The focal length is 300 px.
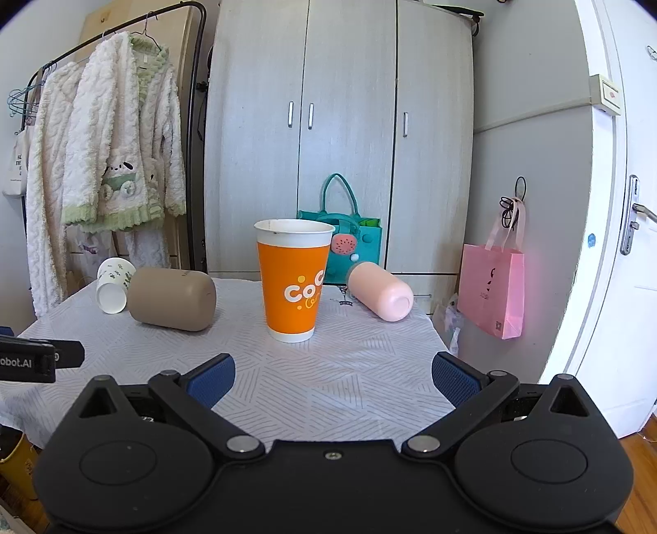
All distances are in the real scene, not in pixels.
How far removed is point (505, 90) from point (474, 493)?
127.2cm

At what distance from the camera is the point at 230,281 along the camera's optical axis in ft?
1.73

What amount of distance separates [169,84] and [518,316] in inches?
54.71

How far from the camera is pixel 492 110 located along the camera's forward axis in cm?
94.8

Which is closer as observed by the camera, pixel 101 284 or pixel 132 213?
pixel 101 284

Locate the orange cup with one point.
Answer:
[293, 279]

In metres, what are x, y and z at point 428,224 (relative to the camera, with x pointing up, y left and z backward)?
(0.255, -0.394, -1.183)

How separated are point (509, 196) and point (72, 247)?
195.3cm

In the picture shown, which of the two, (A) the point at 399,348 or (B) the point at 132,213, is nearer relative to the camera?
(A) the point at 399,348

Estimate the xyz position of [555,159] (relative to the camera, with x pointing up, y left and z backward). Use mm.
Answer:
(360, -634, -636)

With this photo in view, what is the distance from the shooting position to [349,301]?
490 millimetres

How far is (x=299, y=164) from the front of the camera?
1.04 metres

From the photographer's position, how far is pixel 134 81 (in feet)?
2.01

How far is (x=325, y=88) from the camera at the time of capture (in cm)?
95.3

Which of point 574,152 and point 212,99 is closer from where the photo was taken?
point 574,152

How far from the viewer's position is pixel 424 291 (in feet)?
4.21

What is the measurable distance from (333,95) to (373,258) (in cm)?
62.1

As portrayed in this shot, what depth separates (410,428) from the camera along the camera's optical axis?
237mm
